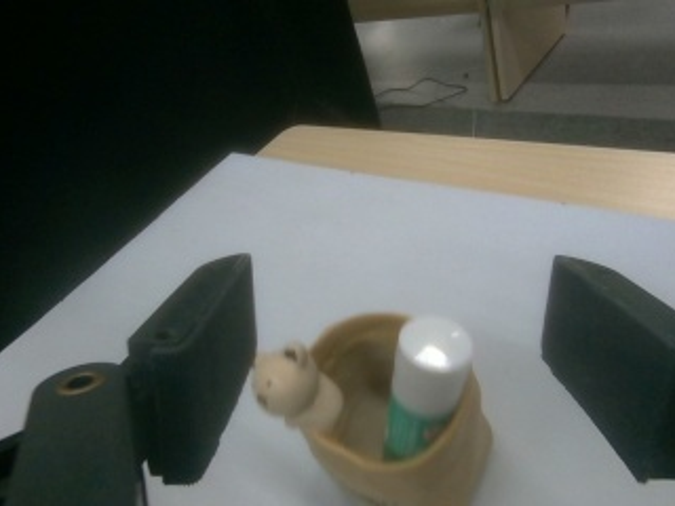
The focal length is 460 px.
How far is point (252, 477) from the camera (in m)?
0.26
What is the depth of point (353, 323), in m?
0.21
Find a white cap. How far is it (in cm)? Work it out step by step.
Location: (435, 353)
Endpoints: (424, 413), (440, 317)
Size in pixels = sqrt((440 - 424)^2 + (413 - 317)^2) = 97 px
Physical size: about 3.4 cm
Depth = focal length * physical size / size in pixels = 460 * 3.4 / 97 = 16.1 cm
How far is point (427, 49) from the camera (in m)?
2.29
